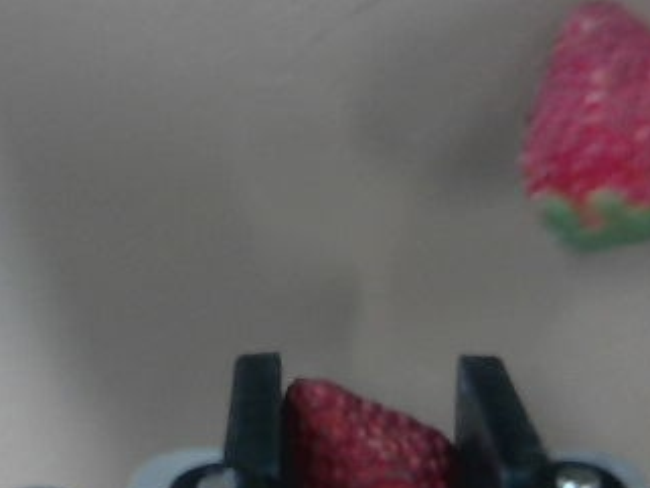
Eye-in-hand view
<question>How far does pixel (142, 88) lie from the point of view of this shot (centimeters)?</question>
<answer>15.3cm</answer>
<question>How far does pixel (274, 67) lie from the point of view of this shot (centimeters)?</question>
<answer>15.0cm</answer>
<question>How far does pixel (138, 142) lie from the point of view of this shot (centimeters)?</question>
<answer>15.8cm</answer>
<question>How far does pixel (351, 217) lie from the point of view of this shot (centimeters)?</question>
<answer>16.1cm</answer>
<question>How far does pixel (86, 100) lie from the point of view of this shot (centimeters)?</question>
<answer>15.5cm</answer>
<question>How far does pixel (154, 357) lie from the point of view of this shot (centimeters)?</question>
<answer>17.7cm</answer>
